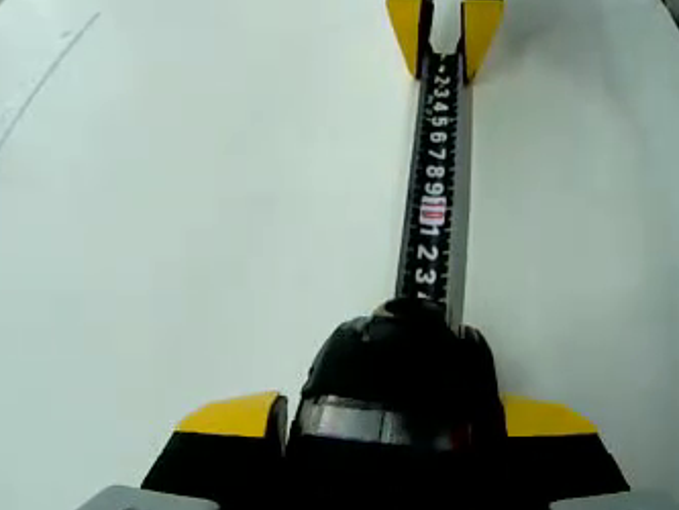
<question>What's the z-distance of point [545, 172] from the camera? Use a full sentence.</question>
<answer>The photo places point [545, 172] at a depth of 19.1 centimeters.</answer>
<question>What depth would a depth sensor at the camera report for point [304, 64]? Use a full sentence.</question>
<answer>Relative to the camera, point [304, 64] sits at a depth of 26.2 centimeters.</answer>
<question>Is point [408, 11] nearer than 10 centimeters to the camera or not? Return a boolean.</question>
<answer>False</answer>
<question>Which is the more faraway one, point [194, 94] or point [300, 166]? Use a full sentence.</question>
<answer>When point [194, 94] and point [300, 166] are compared by camera distance, the farther is point [194, 94].</answer>
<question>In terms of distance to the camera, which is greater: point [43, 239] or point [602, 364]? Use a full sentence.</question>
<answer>Between point [43, 239] and point [602, 364], the more distant from the lens is point [43, 239].</answer>
